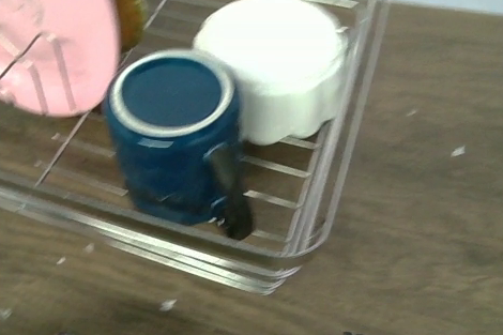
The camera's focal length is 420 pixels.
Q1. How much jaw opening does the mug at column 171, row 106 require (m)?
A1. I'd estimate 0.075 metres.

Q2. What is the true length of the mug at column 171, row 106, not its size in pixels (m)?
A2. About 0.113 metres.

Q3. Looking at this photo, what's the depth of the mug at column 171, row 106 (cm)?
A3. It's roughly 24.1 centimetres from the lens.

